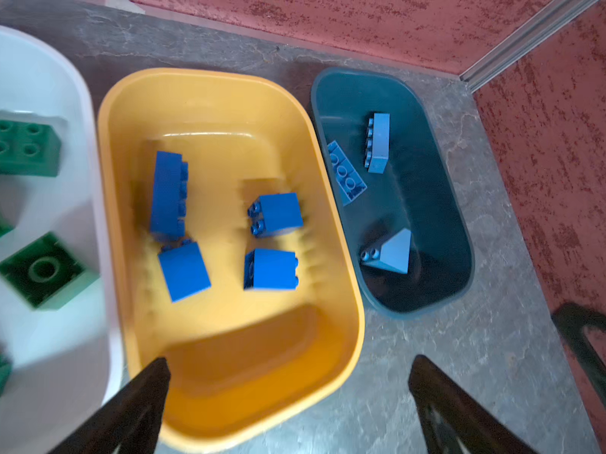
- Making a two-panel strip of the dark blue lego near 270,267 and the green brick near 28,142 arranged as they are in the photo, which panel goes on the right, the dark blue lego near 270,267 or the green brick near 28,142?
[A] the dark blue lego
[B] the green brick
- [A]
- If this photo were mirrored left to right, would the green brick near 28,142 end up on the right half?
[A] yes
[B] no
- [A]
